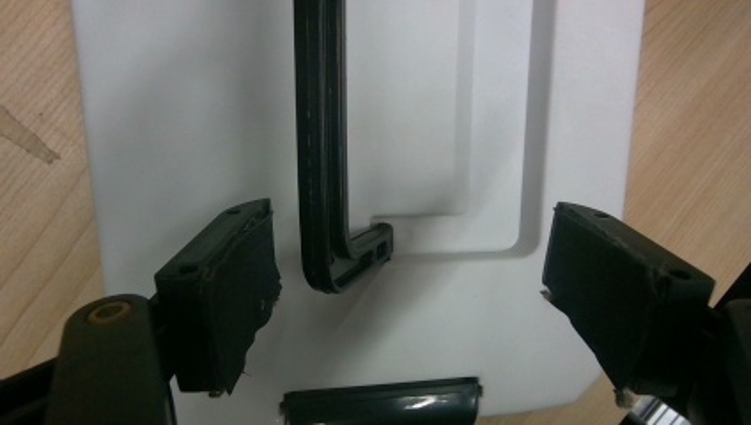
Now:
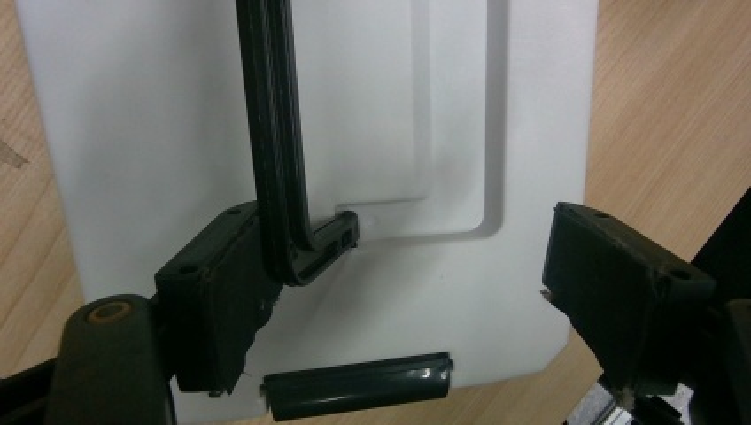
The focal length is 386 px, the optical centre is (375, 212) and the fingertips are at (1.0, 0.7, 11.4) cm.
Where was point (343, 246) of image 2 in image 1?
[378, 258]
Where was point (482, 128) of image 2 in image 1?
[522, 145]
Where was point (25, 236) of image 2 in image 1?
[48, 233]
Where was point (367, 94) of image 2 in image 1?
[409, 107]
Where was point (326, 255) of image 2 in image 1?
[362, 265]
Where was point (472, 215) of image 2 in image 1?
[508, 233]
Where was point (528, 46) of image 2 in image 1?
[572, 64]
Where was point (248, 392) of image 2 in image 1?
[265, 409]
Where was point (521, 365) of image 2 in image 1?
[552, 395]
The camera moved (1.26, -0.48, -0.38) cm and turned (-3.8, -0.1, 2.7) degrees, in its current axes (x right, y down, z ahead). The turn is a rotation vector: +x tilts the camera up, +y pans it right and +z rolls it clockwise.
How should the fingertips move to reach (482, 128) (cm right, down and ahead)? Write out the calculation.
Match in image 1: (522, 145)
Lens distortion: small
Corrected for the turn = (522, 145) rotated by (3.8, 0.1, -2.7) degrees = (521, 111)
Parallax in x = 521 - 482 = 39 px
Pixels from centre = 521 - 375 = 146 px
Depth = (focal length * move right - pixels from centre * move ahead) / parallax = (386 * 1.26 - 146 * (-0.38)) / 39 = (486.36 - (-55.48)) / 39 = 541.84 / 39 = 13.9 cm
Right of the camera = (x - centre x) * depth / focal length = (482 - 375) * 13.9 / 386 = 3.9 cm
Down from the camera = (y - centre y) * depth / focal length = (128 - 212) * 13.9 / 386 = -3.0 cm
From the fingertips = (right, down, depth) - fingertips = (3.9, -3.0, 13.9) - (1.0, 0.7, 11.4) = (2.9, -3.7, 2.5) cm
If I closed now, would that point be between the fingertips? no
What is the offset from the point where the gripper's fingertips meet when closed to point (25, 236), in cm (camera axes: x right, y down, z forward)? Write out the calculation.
Match in image 1: (48, 233)
Lens distortion: small
Corrected for the turn = (48, 233) rotated by (3.8, 0.1, -2.7) degrees = (51, 223)
Parallax in x = 51 - 25 = 26 px
Pixels from centre = 51 - 375 = -324 px
Depth = (focal length * move right - pixels from centre * move ahead) / parallax = (386 * 1.26 - (-324) * (-0.38)) / 26 = (486.36 - 123.12) / 26 = 363.24 / 26 = 14.0 cm
Right of the camera = (x - centre x) * depth / focal length = (25 - 375) * 14.0 / 386 = -12.7 cm
Down from the camera = (y - centre y) * depth / focal length = (236 - 212) * 14.0 / 386 = 0.9 cm
From the fingertips = (right, down, depth) - fingertips = (-12.7, 0.9, 14.0) - (1.0, 0.7, 11.4) = (-13.7, 0.2, 2.6) cm
If I closed now, would that point be between the fingertips? no
